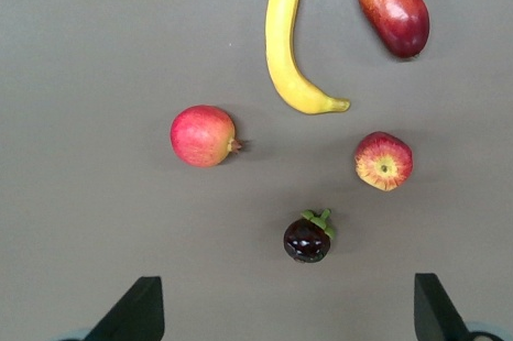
What is the distance between the camera and the banana? [millimetres]
526 millimeters, roughly.
the depth at the small red apple near (382, 156)? [millimetres]
Roughly 505 millimeters.
I'm curious how wide the small red apple near (382, 156) is. [millimetres]
Something like 71 millimeters.
